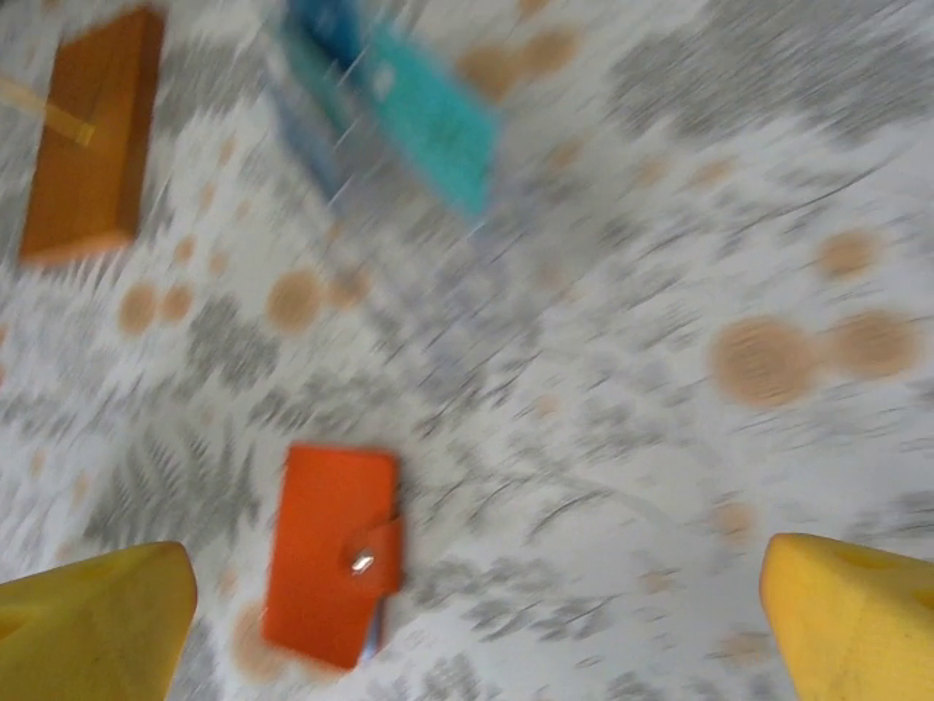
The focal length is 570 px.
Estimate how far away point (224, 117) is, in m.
0.419
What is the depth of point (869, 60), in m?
0.245
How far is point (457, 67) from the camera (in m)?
0.338
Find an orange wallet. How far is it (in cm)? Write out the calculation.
Location: (336, 570)
Endpoints: (323, 661), (353, 450)
Size in pixels = √((353 − 323)² + (661 − 450)²) = 213 px
Physical size ≈ 10.0 cm
Depth = focal length × physical size / size in pixels = 570 × 10.0 / 213 = 26.8 cm
